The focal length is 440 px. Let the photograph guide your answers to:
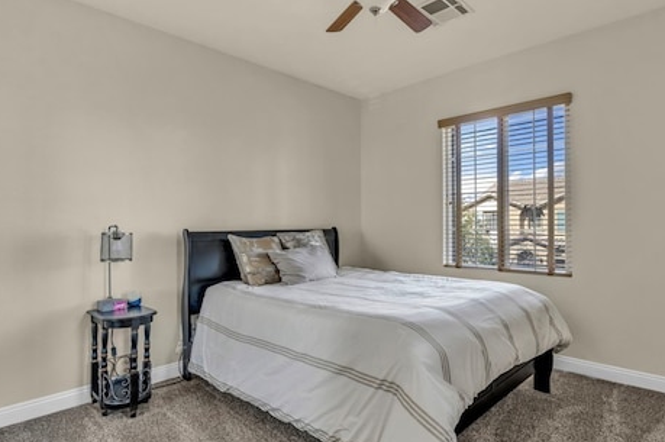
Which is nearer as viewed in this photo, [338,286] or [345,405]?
[345,405]

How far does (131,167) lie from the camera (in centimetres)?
337

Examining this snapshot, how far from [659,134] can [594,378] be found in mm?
1889

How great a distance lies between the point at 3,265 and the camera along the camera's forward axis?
2.85 m

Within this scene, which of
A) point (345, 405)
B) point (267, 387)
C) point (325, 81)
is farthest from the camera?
point (325, 81)

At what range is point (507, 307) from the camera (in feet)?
8.49

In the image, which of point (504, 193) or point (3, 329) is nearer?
point (3, 329)

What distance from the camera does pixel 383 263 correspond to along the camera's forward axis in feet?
16.0

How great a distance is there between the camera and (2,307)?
112 inches

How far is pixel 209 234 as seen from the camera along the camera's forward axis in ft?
12.0

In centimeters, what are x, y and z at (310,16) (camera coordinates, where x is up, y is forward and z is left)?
(149, 323, 15)

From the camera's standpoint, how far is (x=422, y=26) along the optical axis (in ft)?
9.18

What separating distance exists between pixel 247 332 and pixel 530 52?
320cm

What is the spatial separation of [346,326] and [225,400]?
4.31 feet

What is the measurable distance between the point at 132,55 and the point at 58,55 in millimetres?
479

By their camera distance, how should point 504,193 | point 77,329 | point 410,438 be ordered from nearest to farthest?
point 410,438 → point 77,329 → point 504,193

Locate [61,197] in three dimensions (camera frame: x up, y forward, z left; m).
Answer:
(0.15, 3.06, 1.77)

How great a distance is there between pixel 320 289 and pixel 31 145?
207cm

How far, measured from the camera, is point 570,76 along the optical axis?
3384 mm

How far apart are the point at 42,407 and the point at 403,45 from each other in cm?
368

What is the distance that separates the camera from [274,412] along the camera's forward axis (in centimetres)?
253

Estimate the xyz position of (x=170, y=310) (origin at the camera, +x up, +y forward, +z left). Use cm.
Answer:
(-70, 355, 125)

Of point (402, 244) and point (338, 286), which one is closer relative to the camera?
point (338, 286)
